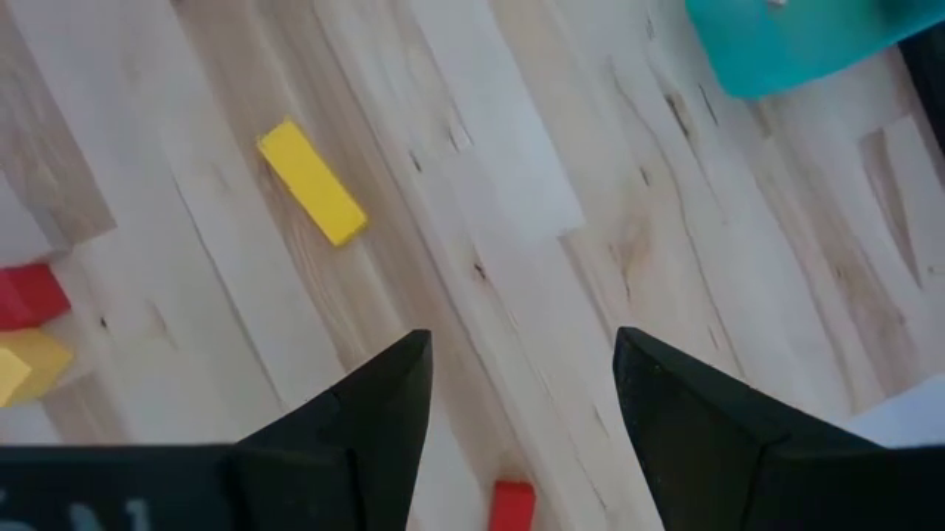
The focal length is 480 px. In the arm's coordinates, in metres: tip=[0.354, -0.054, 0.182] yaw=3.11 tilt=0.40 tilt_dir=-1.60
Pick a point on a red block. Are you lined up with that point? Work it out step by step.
Red block: pixel (34, 303)
Spot straight below the gripper: (496, 311)
Error right in the image ~ -0.260 m
Error up in the image ~ 0.006 m
Image right, in the arm's axes = (cos(yaw), sin(yaw)) = (cos(3.11), sin(3.11)) = (-1.000, 0.032)
Image up, in the arm's axes = (-sin(yaw), cos(yaw)) = (-0.032, -1.000)
Move = error right * image right + error up * image up = -0.260 * (-1.000, 0.032) + 0.006 * (-0.032, -1.000) = (0.260, -0.014) m
New position = tip + move = (0.354, -0.054) + (0.260, -0.014) = (0.614, -0.068) m
Distance to move = sqrt(0.260**2 + (-0.014)**2) = 0.260 m
Lined up (within 0.02 m)? 0.260 >= 0.02, so no
